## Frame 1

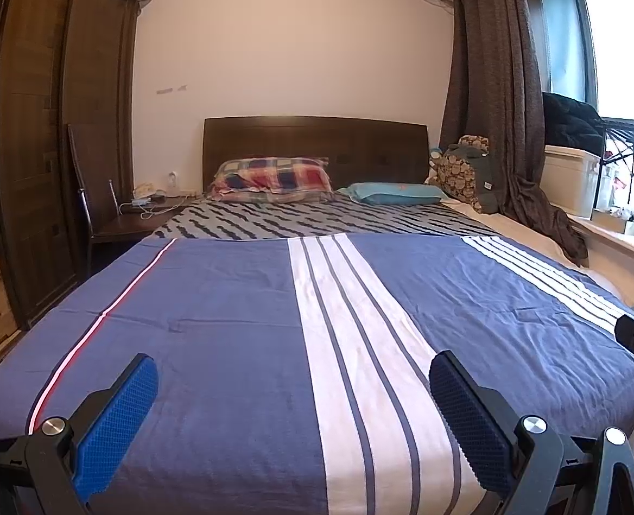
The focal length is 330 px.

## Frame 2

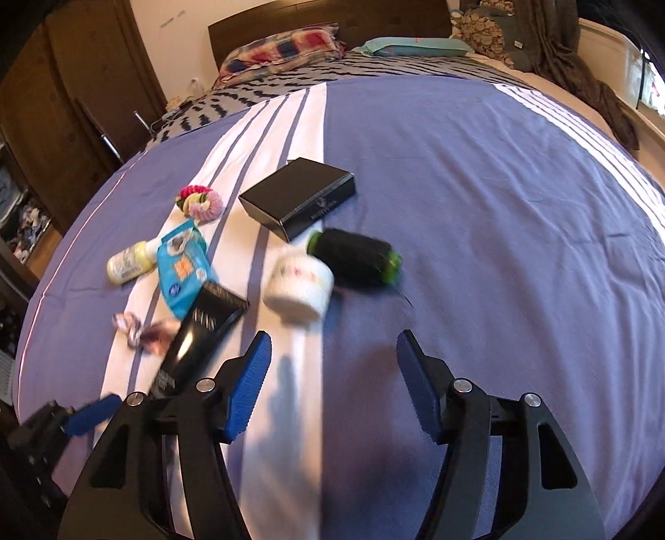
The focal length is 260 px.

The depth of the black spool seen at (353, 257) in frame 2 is 0.14 metres.
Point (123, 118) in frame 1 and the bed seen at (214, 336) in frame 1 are 2.04 metres apart.
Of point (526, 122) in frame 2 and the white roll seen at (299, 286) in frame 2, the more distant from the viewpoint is point (526, 122) in frame 2.
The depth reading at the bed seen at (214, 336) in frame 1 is 0.53 metres.
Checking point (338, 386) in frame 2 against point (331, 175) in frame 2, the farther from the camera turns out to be point (331, 175) in frame 2.
